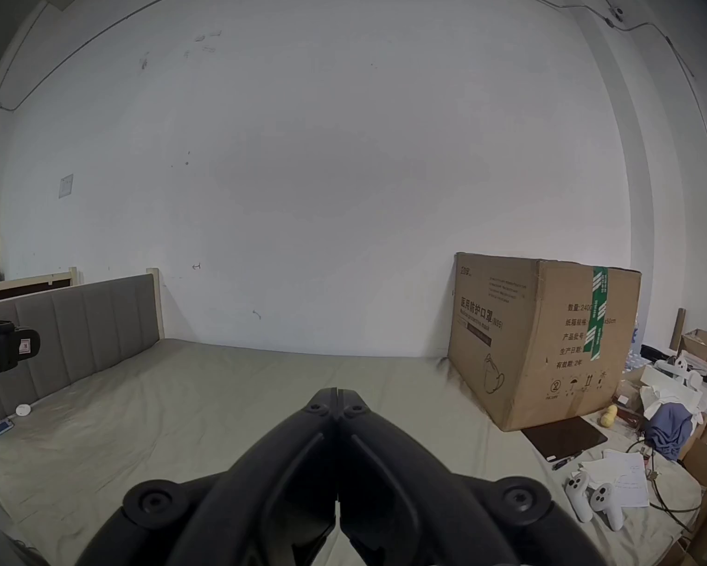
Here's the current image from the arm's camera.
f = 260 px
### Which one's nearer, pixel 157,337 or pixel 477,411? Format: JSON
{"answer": "pixel 477,411"}

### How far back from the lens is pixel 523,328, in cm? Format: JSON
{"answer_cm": 61.6}

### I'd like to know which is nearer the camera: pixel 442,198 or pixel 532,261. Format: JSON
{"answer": "pixel 532,261"}

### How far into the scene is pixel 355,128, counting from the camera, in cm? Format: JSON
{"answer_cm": 108.7}

